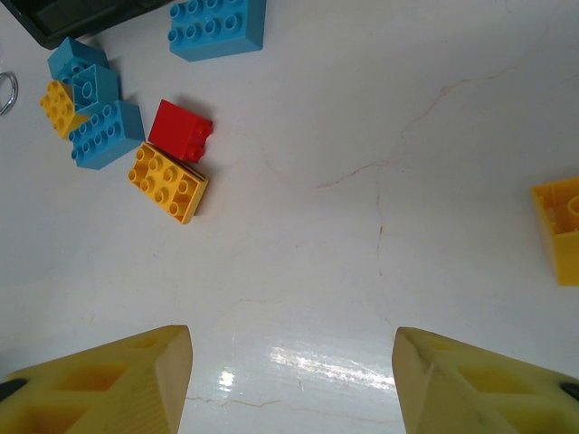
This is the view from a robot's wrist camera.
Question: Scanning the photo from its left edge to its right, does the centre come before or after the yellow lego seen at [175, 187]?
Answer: After

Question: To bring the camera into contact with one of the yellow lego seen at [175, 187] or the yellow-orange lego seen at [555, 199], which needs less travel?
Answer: The yellow-orange lego

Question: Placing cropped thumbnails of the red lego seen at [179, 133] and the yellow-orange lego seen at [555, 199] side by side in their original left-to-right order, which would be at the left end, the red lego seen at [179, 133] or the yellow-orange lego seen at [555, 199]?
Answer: The red lego

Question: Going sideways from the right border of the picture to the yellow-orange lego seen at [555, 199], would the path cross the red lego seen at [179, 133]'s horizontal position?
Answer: No

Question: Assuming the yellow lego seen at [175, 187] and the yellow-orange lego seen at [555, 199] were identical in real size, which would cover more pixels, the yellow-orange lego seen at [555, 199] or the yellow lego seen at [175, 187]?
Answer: The yellow-orange lego

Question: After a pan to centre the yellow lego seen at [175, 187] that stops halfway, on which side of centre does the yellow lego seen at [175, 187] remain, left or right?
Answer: Left

